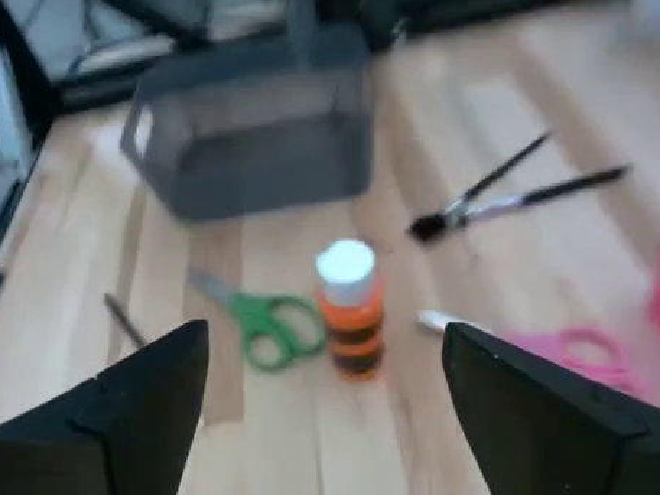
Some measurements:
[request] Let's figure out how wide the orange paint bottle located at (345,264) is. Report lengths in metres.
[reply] Probably around 0.031 m.
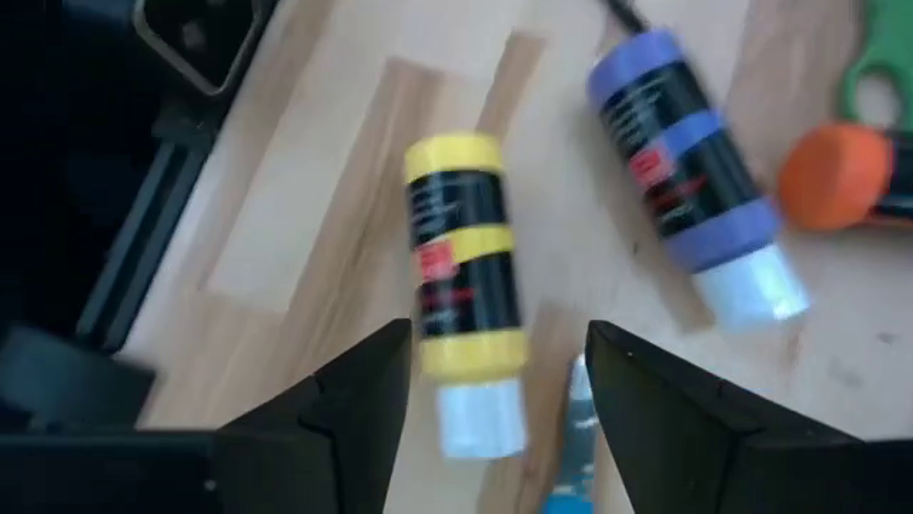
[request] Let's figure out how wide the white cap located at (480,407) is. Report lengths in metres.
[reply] Probably around 0.025 m.
